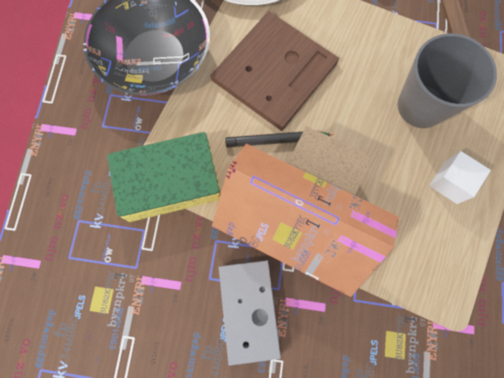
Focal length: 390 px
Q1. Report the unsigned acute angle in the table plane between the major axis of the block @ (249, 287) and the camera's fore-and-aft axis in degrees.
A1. 6

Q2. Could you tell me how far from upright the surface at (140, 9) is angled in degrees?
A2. 46

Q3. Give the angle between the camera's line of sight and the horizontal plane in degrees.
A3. 76

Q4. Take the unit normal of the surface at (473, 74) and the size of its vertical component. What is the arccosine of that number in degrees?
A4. 81

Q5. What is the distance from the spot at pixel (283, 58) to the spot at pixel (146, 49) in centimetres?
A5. 17

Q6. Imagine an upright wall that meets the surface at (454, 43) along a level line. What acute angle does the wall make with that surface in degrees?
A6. 9

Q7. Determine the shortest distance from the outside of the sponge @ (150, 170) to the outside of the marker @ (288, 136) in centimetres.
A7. 2

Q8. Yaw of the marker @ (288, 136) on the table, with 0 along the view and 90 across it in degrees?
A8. 86

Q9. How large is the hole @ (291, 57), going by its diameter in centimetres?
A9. 2

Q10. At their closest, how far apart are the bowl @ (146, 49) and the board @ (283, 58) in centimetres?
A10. 2

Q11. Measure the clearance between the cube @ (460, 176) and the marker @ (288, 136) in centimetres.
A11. 12

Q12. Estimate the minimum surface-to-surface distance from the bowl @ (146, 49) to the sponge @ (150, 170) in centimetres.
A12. 6

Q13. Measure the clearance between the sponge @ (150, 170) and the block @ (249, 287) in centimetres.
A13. 7

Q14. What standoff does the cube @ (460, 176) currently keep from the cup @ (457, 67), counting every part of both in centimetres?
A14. 4

